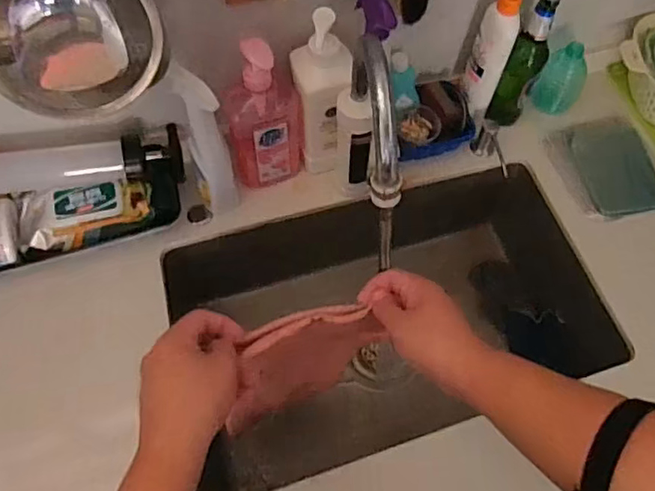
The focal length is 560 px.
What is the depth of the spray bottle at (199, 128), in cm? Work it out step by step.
Endpoints: (175, 60), (223, 212)
Physical size ≈ 21.6 cm
Size in the image = √((223 − 175)² + (212 − 60)²) = 159 px
Depth = focal length × physical size / size in the image = 560 × 21.6 / 159 = 76.1 cm
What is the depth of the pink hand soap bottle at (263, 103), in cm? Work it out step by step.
Endpoints: (248, 37), (275, 184)
Physical size ≈ 20.6 cm
Size in the image = √((275 − 248)² + (184 − 37)²) = 149 px
Depth = focal length × physical size / size in the image = 560 × 20.6 / 149 = 77.4 cm
